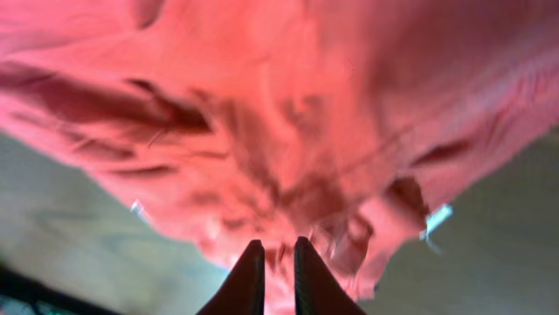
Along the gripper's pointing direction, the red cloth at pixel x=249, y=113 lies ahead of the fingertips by 10 cm.
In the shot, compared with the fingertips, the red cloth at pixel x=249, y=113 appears higher.
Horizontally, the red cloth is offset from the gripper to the left.
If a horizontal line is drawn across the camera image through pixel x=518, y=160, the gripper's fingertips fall below it.
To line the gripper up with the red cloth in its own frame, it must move 2 cm up.
